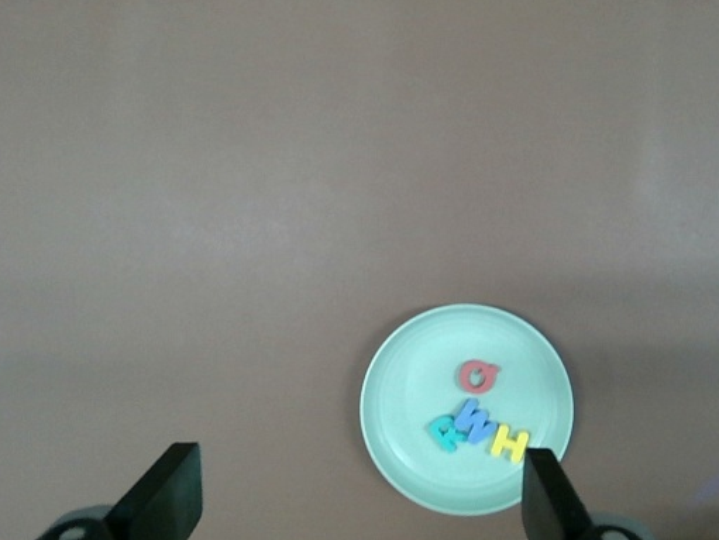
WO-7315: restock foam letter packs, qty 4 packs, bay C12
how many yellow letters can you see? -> There is one yellow letter.
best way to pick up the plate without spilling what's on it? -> Grip it by the rim and keep it level so the loose pieces don't slide off.
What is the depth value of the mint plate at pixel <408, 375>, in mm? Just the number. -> 533
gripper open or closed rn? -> Open
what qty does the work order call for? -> The work order calls for 4 packs.
